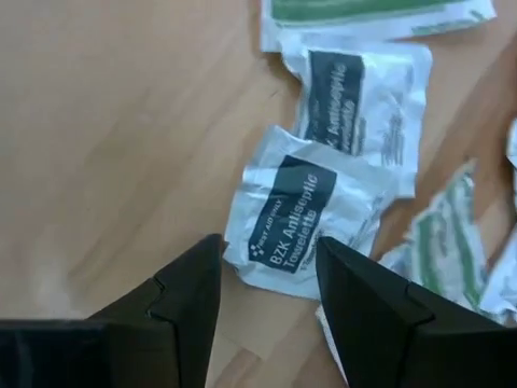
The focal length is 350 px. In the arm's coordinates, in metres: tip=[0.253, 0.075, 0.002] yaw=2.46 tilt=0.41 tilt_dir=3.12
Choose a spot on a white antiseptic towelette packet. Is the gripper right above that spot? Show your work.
White antiseptic towelette packet: at (295, 217)
Where the gripper would land: (272, 257)
Offset right in the picture ≈ 0.006 m
Offset up in the picture ≈ 0.013 m
Picture right, in the arm's axes = (cos(yaw), sin(yaw)) = (cos(2.46), sin(2.46)) = (-0.777, 0.630)
Picture up, in the arm's axes = (-sin(yaw), cos(yaw)) = (-0.630, -0.777)
Move = offset right · picture right + offset up · picture up = 0.006 · (-0.777, 0.630) + 0.013 · (-0.630, -0.777) = (-0.013, -0.006) m
Goal = tip + move = (0.253, 0.075) + (-0.013, -0.006) = (0.240, 0.069) m
Distance to move = √((-0.013)² + (-0.006)²) = 0.014 m
Lined up (within 0.02 m)? 0.014 < 0.02, so yes
